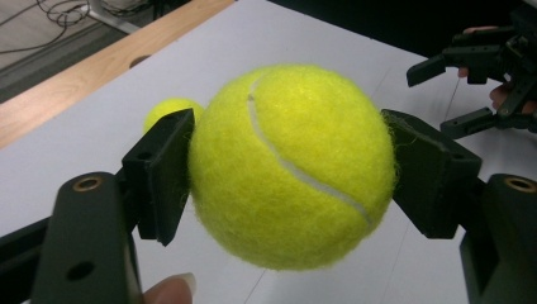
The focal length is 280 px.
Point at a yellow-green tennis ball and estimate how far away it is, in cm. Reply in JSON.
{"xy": [291, 161], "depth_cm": 7.4}
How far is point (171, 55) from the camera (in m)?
0.403
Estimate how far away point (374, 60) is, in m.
0.422
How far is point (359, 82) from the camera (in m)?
0.387
